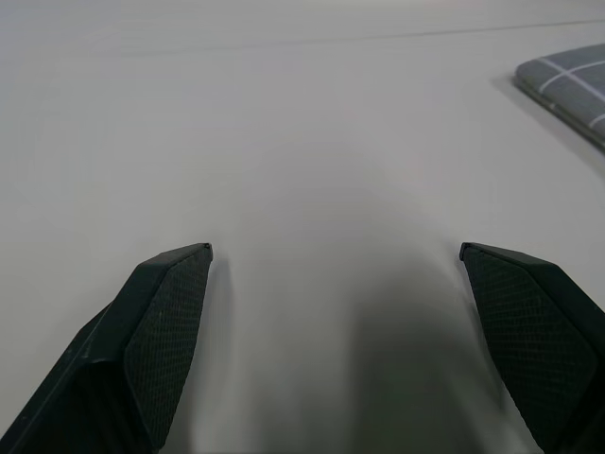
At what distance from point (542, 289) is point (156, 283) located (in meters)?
0.07

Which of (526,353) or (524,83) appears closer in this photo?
(526,353)

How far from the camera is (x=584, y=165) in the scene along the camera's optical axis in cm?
15.5

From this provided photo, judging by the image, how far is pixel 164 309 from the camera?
0.228ft

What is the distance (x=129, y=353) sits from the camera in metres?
0.06

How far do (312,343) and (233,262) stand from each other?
34mm

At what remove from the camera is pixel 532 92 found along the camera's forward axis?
0.621ft

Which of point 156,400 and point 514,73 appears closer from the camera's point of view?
point 156,400

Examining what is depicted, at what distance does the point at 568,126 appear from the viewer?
175 millimetres

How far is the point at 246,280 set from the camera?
108 mm

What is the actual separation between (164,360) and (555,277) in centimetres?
7.5

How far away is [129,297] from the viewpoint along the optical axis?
0.215 ft

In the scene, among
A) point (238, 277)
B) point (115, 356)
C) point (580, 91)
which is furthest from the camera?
point (580, 91)

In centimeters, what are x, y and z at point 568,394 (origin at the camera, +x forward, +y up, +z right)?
(6.0, -2.7, 4.3)

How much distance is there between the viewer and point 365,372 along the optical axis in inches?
3.58

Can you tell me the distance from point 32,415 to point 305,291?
2.65 inches

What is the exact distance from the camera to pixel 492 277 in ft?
0.28

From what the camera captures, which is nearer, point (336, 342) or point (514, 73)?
point (336, 342)

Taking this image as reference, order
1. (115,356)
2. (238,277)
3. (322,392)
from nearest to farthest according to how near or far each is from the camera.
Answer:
1. (115,356)
2. (322,392)
3. (238,277)

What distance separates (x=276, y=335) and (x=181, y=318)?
0.094 feet

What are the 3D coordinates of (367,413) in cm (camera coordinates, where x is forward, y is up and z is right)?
(8.5, -4.2, 1.5)

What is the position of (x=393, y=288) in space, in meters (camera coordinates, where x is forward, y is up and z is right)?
(0.106, -0.017, 0.026)
